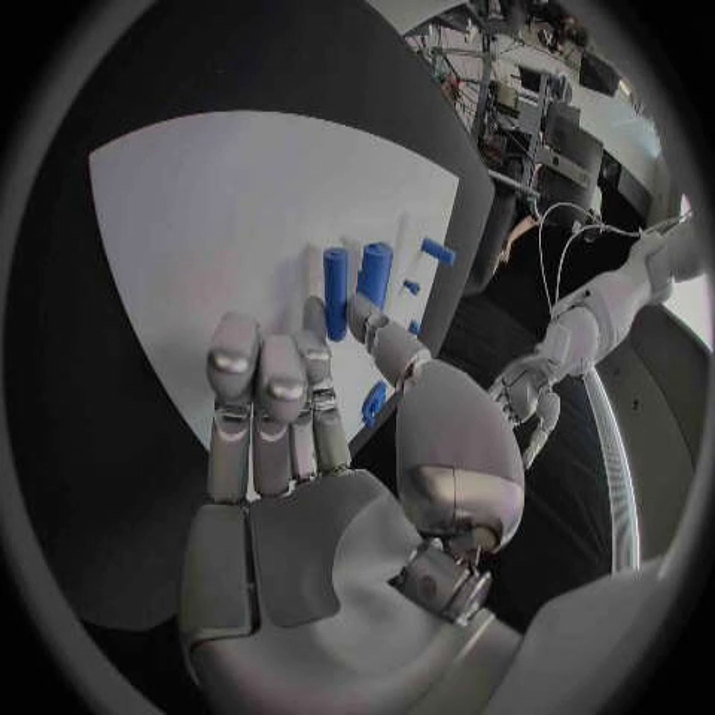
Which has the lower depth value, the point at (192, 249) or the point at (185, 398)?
The point at (192, 249).
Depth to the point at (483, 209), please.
42.0 cm.
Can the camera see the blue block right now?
Yes.
